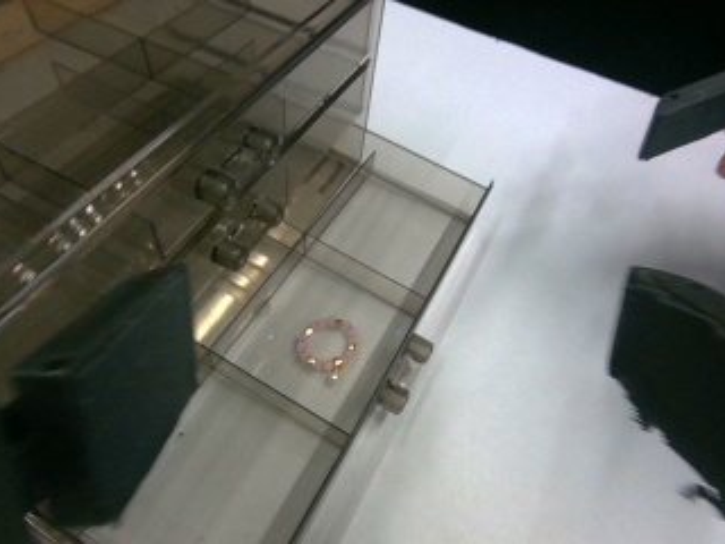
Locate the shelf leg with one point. I can't spot any shelf leg.
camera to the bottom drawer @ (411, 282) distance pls 9.7in.
